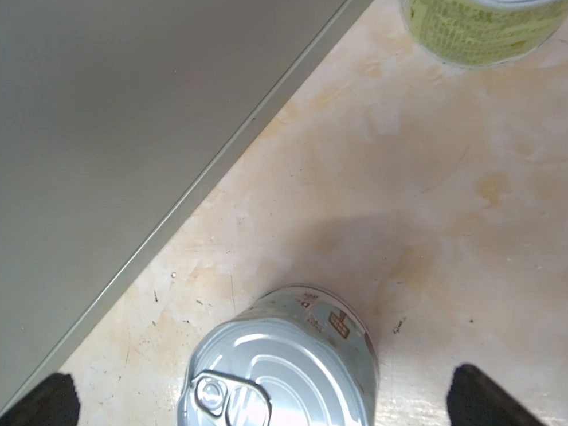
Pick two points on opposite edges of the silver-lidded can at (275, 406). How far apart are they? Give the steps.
Actual span ≈ 7.3 cm
Opposite edges: (180, 398), (373, 415)
Apparent span = √((373 − 180)² + (415 − 398)²) = 194 px
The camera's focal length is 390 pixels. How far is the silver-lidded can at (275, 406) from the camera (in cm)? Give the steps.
Distance from the camera = focal length × actual span ÷ apparent span = 390 × 7.3 ÷ 194 = 14.7 cm
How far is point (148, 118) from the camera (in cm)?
14.2
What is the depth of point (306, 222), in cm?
20.4
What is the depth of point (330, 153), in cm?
20.3
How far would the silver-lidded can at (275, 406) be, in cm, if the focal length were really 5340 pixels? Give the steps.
Distance from the camera = focal length × actual span ÷ apparent span = 5340 × 7.3 ÷ 194 = 200.9 cm
